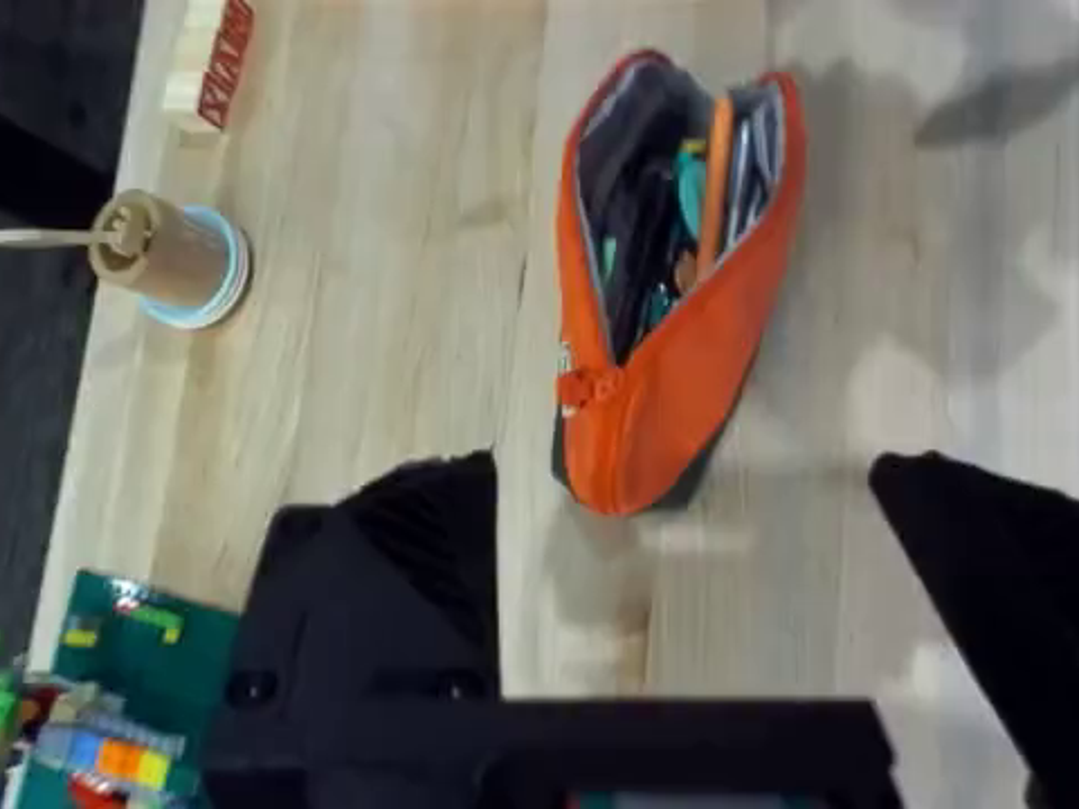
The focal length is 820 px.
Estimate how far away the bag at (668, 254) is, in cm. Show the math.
True span: about 22.5 cm
Edges: (624, 514), (698, 84)
Apparent span = sqrt((698 - 624)^2 + (514 - 84)^2) = 436 px
Distance = focal length * true span / apparent span = 820 * 22.5 / 436 = 42.3 cm
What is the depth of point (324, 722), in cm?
10.1
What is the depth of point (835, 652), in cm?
40.1
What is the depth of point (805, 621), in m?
0.407
